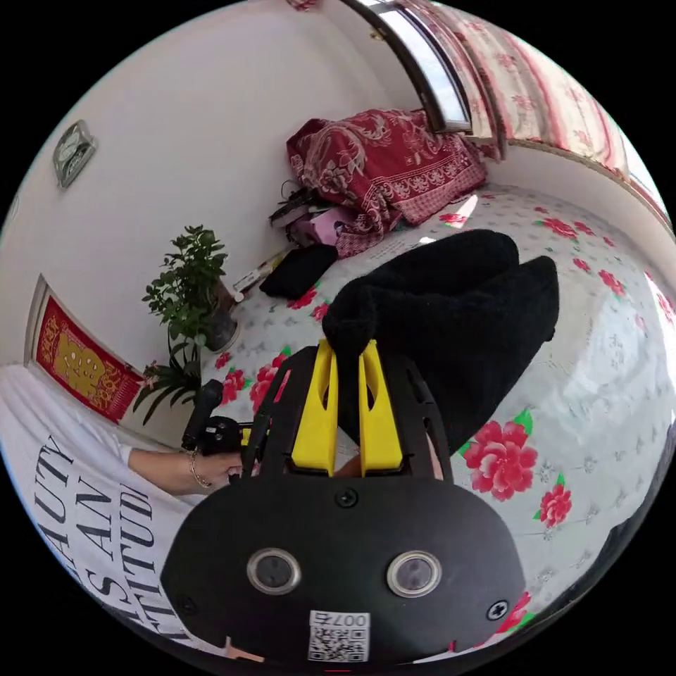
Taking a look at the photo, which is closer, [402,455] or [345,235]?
[402,455]

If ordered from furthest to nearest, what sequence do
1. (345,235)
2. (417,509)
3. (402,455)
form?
1. (345,235)
2. (402,455)
3. (417,509)

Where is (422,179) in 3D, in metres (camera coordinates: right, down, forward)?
(0.364, -0.742, 0.639)

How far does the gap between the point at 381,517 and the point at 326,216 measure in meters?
0.833

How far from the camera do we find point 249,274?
0.919 m

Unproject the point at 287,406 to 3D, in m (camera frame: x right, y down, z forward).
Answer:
(-0.022, 0.025, 0.078)

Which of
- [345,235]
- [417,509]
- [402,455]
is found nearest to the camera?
[417,509]

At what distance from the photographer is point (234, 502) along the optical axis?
41 mm

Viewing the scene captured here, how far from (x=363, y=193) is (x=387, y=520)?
796mm

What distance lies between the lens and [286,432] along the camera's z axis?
0.068 m

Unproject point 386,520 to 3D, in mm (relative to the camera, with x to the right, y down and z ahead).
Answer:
(12, 45, 38)

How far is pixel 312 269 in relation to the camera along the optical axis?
689 mm

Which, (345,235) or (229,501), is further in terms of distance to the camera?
(345,235)

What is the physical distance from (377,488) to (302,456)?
0.028 m

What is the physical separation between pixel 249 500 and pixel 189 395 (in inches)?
54.24

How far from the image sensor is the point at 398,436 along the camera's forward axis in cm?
6.5

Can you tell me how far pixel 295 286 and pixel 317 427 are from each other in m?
0.650

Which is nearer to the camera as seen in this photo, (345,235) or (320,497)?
(320,497)

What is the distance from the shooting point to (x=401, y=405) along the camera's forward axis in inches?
2.98

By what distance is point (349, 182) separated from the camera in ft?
1.774

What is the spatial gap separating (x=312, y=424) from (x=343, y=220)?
0.821 metres

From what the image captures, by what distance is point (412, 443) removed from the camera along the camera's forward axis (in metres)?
0.062

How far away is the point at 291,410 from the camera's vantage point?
7.6cm
